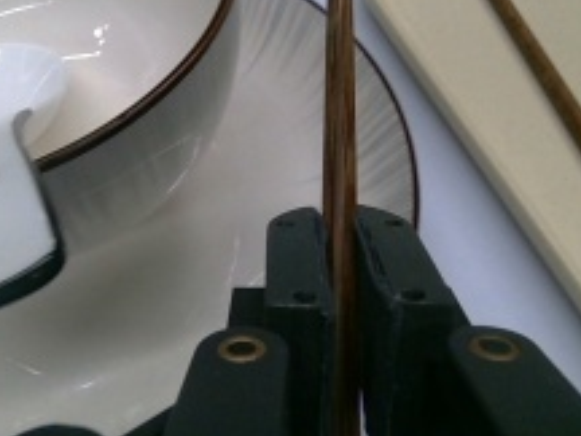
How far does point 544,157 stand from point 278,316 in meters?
0.14

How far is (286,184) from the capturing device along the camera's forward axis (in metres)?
0.17

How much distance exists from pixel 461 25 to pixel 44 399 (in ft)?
0.60

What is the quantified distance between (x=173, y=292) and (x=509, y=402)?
0.356ft

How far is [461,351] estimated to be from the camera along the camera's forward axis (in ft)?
0.23

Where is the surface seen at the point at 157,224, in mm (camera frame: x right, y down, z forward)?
(-38, 2, 165)

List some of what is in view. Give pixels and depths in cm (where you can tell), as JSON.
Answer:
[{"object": "wooden chopstick", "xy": [342, 103]}, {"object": "white plate", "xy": [297, 157], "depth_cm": 17.5}]

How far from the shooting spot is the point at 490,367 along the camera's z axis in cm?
6.7

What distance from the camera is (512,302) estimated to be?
0.533ft

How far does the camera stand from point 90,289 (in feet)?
0.51

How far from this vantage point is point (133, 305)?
154 millimetres

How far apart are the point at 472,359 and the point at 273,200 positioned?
106 millimetres

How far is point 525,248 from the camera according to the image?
0.17 metres

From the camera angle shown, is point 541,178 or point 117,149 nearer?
point 117,149

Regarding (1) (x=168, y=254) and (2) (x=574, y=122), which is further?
(2) (x=574, y=122)

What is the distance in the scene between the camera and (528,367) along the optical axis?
67 millimetres

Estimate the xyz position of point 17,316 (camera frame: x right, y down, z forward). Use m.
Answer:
(-0.072, 0.026, 0.151)

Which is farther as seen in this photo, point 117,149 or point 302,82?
point 302,82
